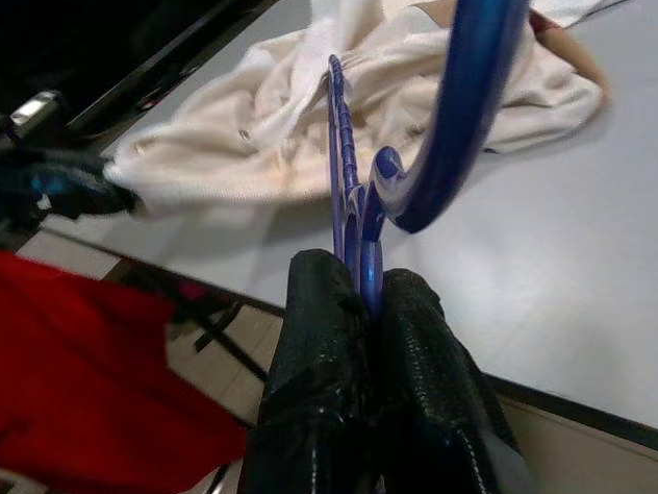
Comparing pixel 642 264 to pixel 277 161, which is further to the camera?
pixel 277 161

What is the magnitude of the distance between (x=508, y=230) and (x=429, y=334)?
6.40 inches

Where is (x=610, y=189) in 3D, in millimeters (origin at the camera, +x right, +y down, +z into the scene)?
(135, -28, 202)

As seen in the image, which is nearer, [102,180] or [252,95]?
[102,180]

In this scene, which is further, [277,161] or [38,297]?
[38,297]

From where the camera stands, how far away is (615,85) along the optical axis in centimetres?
24.8

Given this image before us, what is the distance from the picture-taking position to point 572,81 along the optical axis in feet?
0.80

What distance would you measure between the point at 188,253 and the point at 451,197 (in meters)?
0.28

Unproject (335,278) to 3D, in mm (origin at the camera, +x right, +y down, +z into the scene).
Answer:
(1, 6, 78)

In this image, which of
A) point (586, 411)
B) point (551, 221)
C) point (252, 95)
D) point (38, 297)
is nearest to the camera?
point (586, 411)

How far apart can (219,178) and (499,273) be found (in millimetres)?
150

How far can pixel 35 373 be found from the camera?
20.24 inches

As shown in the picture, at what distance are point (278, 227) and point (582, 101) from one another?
200mm

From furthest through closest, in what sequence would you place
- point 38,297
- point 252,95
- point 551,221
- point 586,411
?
point 38,297 > point 252,95 > point 551,221 > point 586,411

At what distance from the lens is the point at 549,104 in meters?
0.25

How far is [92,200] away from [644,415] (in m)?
0.25

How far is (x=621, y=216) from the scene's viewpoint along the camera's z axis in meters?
0.19

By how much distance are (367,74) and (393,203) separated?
0.22 meters

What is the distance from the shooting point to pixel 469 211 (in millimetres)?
231

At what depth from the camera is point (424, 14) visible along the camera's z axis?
0.27 metres

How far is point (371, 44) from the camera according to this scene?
0.877 feet

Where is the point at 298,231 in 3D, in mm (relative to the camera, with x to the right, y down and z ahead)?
(-21, -10, 281)

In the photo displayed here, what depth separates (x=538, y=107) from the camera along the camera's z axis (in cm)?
25.0
